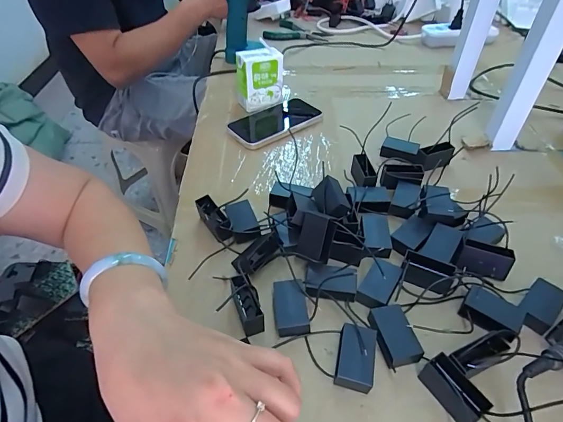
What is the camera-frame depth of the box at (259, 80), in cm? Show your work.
Edges: (260, 37), (263, 109)
True size across the view ~ 11.6 cm
Apparent size = sqrt((263 - 260)**2 + (109 - 37)**2) = 72 px
Focal length ~ 370 px
Distance = focal length * true size / apparent size = 370 * 11.6 / 72 = 59.6 cm
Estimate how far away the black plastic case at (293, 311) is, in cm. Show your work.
Edges: (284, 280), (294, 335)
True size across the view ~ 5.1 cm
Apparent size = sqrt((294 - 284)**2 + (335 - 280)**2) = 56 px
Distance = focal length * true size / apparent size = 370 * 5.1 / 56 = 33.7 cm
